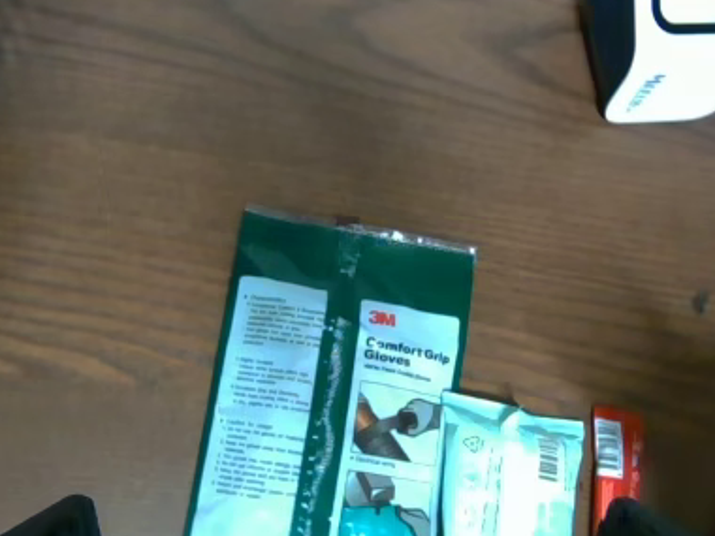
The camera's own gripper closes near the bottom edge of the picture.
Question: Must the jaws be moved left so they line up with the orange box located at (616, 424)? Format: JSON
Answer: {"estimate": false}

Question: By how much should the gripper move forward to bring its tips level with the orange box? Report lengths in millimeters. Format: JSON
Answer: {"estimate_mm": 222}

